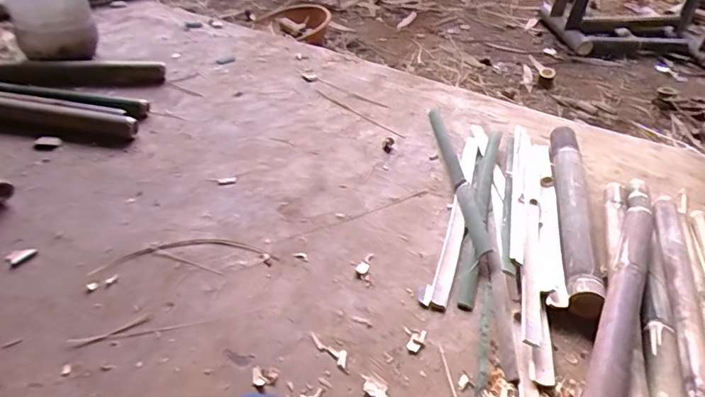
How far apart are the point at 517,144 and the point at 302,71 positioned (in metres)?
0.710

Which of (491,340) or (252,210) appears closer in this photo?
(491,340)

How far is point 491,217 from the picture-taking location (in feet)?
3.863

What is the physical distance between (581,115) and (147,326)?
181.8cm

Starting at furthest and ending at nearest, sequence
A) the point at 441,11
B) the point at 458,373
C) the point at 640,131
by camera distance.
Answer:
the point at 441,11
the point at 640,131
the point at 458,373

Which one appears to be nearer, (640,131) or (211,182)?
(211,182)

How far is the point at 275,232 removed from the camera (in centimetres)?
110.8

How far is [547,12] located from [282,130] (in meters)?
1.833

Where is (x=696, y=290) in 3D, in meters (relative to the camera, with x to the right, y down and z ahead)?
(0.694, 0.185, 1.029)

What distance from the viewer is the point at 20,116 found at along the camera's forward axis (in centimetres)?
126.1

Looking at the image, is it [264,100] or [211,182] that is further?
[264,100]

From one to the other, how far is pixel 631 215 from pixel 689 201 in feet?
1.143

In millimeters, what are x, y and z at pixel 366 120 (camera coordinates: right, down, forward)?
(40, -227, 1475)

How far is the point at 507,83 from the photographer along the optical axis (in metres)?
2.192

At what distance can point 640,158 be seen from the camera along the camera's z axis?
4.820 feet

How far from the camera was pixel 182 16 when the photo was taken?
1.748m

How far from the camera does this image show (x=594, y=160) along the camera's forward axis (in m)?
1.445

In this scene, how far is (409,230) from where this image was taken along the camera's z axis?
1.161 meters

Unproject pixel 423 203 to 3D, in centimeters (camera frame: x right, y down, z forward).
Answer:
(17.0, 1.1, 122.8)

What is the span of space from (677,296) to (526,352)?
1.146 feet

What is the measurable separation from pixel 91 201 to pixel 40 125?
0.315 meters

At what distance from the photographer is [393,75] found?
1.738 m

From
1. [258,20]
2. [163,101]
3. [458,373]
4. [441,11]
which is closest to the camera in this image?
[458,373]
